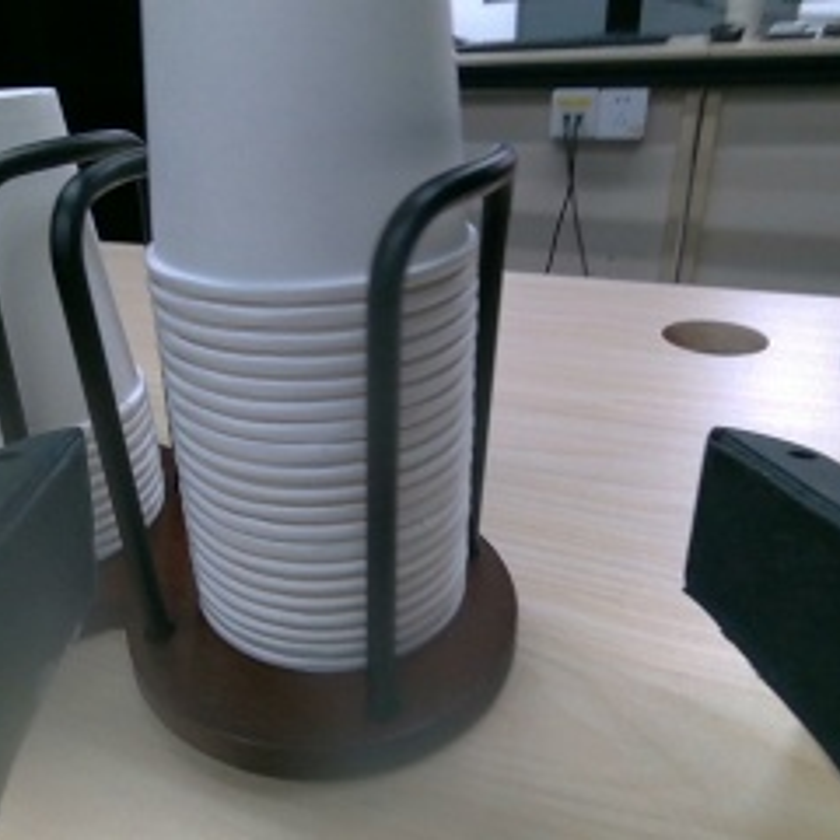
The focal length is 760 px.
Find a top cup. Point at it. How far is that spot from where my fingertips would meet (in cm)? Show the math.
Where the fingertips would meet: pixel (384, 463), depth ≈ 11.2 cm
Top cup: pixel (302, 92), depth ≈ 13.2 cm
Forward = object depth - fingertip depth = 13.2 - 11.2 = 2.0 cm
Right of the fingertips ≈ -1.3 cm
Down from the fingertips ≈ -6.3 cm
Total distance = √(forward² + right² + down²) = √(2.0² + (-1.3)² + (-6.3)²) = 6.7 cm
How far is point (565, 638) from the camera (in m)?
0.21
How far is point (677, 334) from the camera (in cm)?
39.8
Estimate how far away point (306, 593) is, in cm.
17.6
